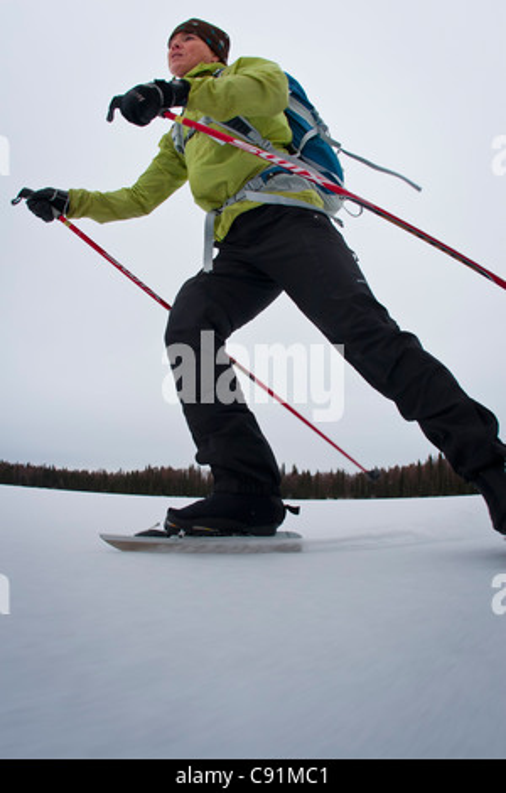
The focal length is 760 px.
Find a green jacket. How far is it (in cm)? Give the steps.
Pixel: (203, 152)
Edge pixels: (95, 220), (287, 85)
Size in pixels = √((287 - 95)² + (220 - 85)²) = 235 px
Physical size ≈ 59.6 cm
Depth = focal length · physical size / size in pixels = 760 · 59.6 / 235 = 192.7 cm
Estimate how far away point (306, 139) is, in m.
1.960
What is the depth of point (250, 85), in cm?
176.1
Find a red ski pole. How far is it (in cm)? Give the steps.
Pixel: (167, 306)
Edge pixels: (22, 191), (373, 478)
Size in pixels = √((373 - 22)² + (478 - 191)²) = 453 px
Physical size ≈ 142.6 cm
Depth = focal length · physical size / size in pixels = 760 · 142.6 / 453 = 239.2 cm
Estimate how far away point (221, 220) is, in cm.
197.3
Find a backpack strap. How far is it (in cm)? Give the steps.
Pixel: (263, 196)
Edge pixels: (204, 230), (312, 183)
Size in pixels = √((312 - 204)² + (230 - 183)²) = 118 px
Physical size ≈ 29.5 cm
Depth = focal length · physical size / size in pixels = 760 · 29.5 / 118 = 190.0 cm
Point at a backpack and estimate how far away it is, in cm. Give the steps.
Pixel: (301, 151)
Edge pixels: (179, 152), (403, 176)
Size in pixels = √((403 - 179)² + (176 - 152)²) = 225 px
Physical size ≈ 59.1 cm
Depth = focal length · physical size / size in pixels = 760 · 59.1 / 225 = 199.6 cm
